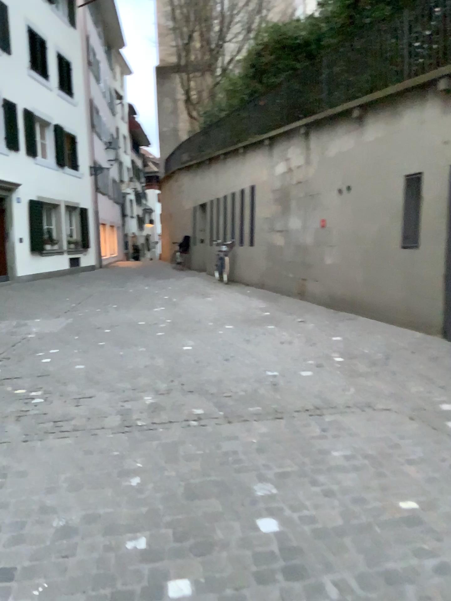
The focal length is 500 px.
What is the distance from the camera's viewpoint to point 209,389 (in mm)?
4383

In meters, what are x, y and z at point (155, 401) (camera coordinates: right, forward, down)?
(-0.58, 4.14, 0.90)

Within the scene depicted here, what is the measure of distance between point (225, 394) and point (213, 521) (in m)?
1.93

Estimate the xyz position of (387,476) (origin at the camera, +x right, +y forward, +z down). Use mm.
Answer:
(868, 2641, 973)

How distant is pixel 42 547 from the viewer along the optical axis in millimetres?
2195

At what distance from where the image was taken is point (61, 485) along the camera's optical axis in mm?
2758

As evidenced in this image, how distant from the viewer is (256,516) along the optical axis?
2.33 m

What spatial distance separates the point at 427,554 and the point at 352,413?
162 cm

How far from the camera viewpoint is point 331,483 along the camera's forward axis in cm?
260

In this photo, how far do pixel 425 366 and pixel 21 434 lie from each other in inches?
143

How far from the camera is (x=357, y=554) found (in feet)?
6.66

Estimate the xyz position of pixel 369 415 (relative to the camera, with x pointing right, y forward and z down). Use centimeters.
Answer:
(103, 355, 87)

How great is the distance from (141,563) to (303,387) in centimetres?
252

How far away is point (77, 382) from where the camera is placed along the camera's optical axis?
4.80 m

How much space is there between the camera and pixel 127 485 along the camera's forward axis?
2705 mm

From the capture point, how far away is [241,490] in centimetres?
258

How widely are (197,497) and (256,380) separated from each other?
6.97 ft
